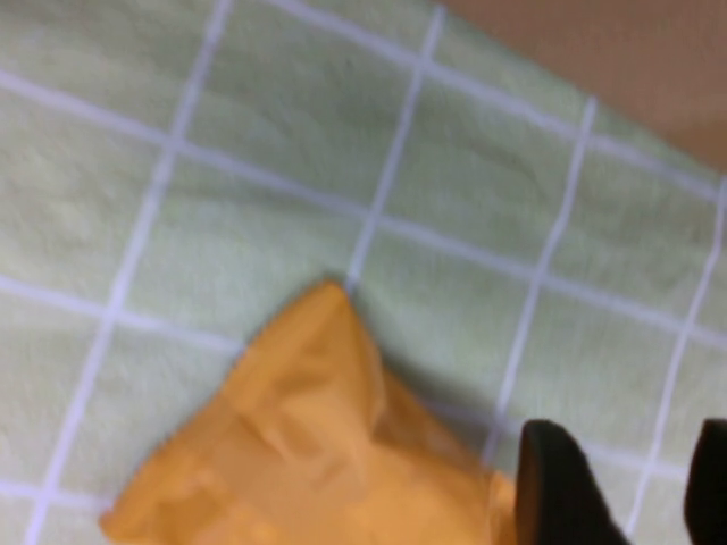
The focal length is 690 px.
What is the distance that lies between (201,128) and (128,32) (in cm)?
2.6

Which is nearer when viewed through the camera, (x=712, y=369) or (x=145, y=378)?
(x=145, y=378)

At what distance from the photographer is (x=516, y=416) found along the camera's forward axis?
186 mm

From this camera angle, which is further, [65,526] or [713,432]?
[65,526]

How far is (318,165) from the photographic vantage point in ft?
0.559

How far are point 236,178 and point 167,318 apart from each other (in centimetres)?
3.7

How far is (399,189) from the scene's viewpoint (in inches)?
6.97

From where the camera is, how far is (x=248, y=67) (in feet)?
0.543

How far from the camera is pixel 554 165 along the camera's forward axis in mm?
191

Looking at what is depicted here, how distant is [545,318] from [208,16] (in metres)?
0.116

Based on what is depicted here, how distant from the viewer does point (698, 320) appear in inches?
8.09

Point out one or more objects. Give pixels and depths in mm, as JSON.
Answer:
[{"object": "packet", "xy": [306, 454], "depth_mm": 159}]

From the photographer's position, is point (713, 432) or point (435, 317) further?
point (435, 317)

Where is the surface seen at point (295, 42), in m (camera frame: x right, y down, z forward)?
(-0.016, -0.060, 0.169)

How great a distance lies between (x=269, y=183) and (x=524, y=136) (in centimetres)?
7.2

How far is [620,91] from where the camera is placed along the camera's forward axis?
0.178m

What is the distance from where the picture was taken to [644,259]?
200 mm

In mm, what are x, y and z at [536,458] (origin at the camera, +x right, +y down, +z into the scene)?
(25, 25, 101)
